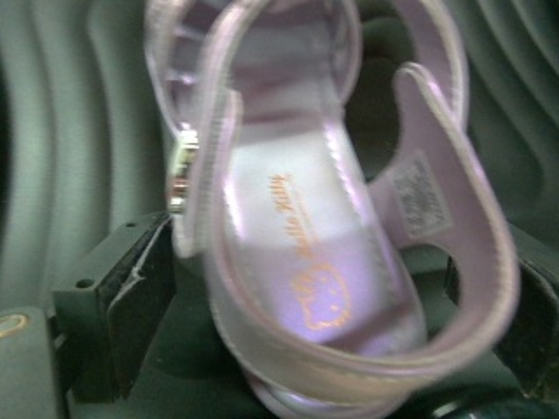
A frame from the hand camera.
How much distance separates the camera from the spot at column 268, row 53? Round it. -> Roughly 13 centimeters from the viewpoint.
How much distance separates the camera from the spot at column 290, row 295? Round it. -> Roughly 10 centimeters from the viewpoint.
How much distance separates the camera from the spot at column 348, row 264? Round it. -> Roughly 11 centimeters from the viewpoint.
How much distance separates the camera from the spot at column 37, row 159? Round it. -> Roughly 13 centimeters from the viewpoint.
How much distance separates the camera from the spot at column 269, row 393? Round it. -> Roughly 10 centimeters from the viewpoint.
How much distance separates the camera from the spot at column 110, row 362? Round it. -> Roughly 6 centimeters from the viewpoint.
